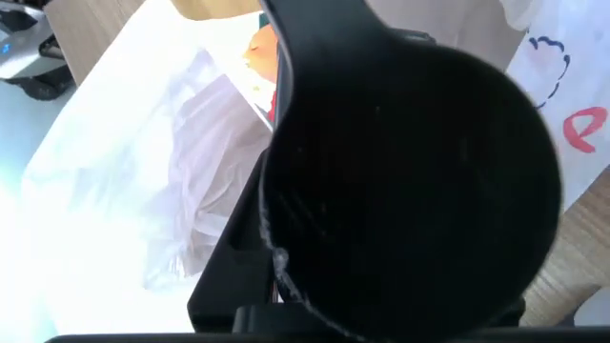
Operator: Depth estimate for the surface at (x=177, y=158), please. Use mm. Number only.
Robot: 191
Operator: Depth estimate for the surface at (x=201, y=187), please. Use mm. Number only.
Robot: 206
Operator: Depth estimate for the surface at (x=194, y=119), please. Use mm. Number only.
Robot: 196
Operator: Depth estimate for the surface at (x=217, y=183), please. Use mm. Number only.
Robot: 214
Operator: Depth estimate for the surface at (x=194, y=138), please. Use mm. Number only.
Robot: 199
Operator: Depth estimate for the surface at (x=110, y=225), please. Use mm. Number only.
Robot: 167
